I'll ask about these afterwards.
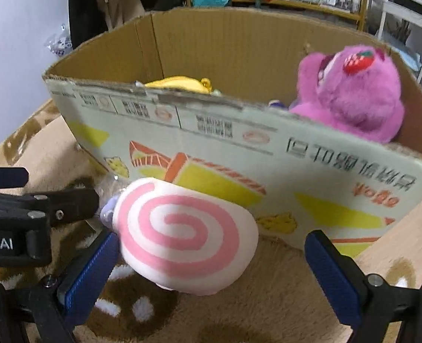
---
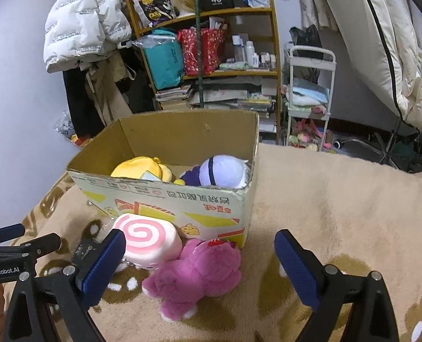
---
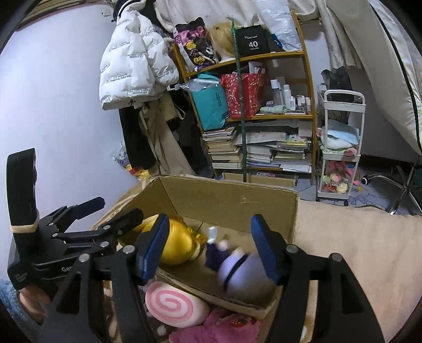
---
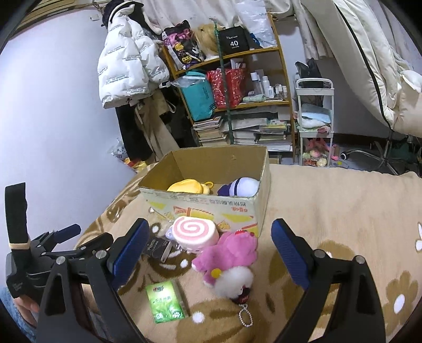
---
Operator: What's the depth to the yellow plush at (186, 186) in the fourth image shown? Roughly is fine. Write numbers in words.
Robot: Thirty-eight centimetres.
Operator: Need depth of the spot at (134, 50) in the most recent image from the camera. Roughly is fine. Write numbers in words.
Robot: Sixty-six centimetres.
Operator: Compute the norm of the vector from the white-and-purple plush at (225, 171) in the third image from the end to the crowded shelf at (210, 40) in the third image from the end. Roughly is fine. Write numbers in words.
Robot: Seventy-seven centimetres.
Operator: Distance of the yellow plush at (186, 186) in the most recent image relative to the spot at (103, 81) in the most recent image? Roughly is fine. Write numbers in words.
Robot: Eighty centimetres.
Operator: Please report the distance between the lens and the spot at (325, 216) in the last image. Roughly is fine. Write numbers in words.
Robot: Twenty-five centimetres.
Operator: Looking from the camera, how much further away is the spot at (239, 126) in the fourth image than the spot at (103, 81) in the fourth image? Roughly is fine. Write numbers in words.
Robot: Thirty-nine centimetres.
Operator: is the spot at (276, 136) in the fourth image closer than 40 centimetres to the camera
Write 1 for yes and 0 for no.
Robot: 0
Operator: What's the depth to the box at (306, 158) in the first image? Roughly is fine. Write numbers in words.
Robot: Eight centimetres.
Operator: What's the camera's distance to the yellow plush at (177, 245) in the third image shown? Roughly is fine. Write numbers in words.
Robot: Twenty-two centimetres.
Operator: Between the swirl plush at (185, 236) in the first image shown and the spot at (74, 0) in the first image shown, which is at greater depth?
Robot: The spot at (74, 0) in the first image shown.
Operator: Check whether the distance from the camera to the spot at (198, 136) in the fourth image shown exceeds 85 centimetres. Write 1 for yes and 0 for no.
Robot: 1
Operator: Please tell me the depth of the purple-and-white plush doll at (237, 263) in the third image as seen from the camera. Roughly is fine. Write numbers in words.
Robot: Sixteen centimetres.
